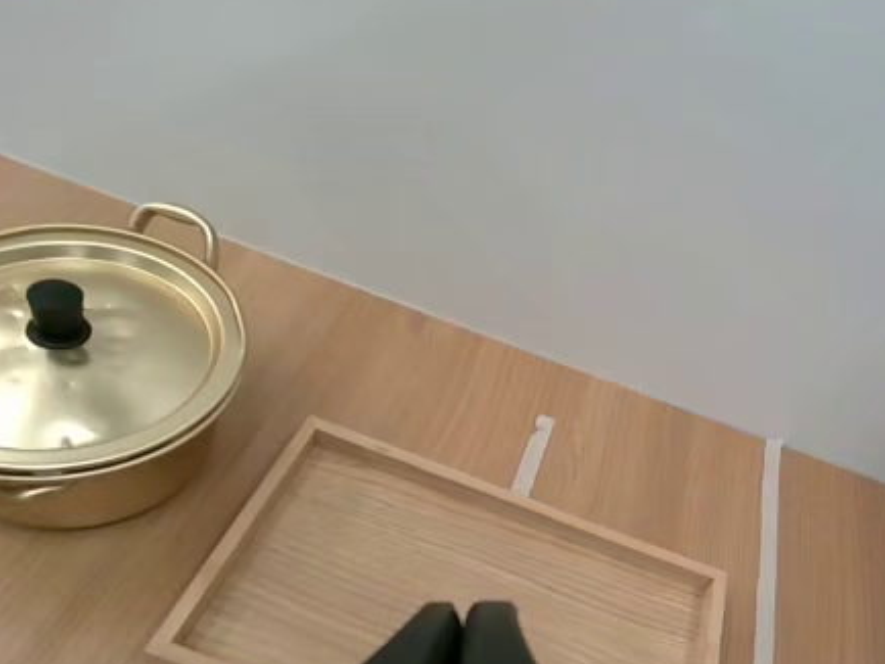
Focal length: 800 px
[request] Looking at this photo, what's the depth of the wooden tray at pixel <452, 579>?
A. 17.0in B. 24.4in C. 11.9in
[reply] A.
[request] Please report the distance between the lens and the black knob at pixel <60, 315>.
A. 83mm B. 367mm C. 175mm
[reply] B.
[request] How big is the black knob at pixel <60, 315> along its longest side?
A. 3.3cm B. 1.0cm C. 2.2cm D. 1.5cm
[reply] A.
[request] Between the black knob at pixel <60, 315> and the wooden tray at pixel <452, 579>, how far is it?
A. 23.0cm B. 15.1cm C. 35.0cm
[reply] A.
